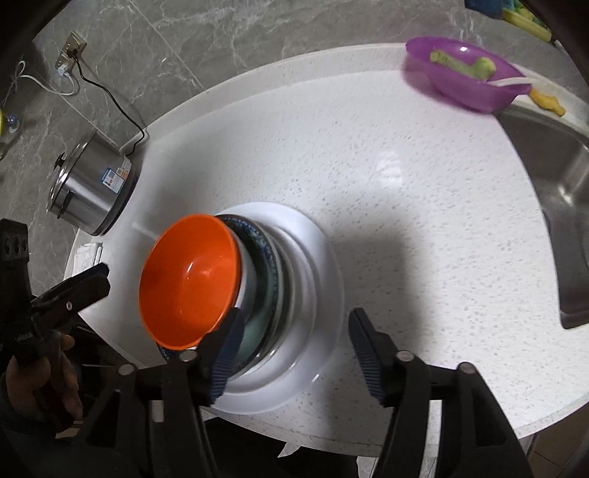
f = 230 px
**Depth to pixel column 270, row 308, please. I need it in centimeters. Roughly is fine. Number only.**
15

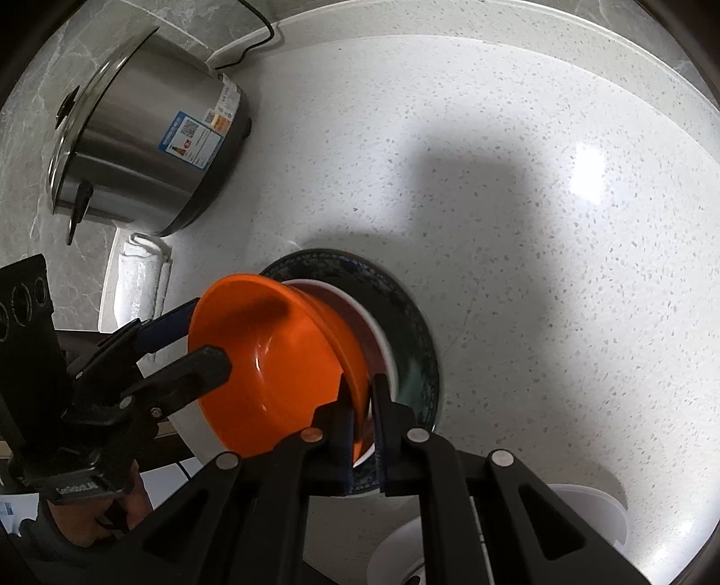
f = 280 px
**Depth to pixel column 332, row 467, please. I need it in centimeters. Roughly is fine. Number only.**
7

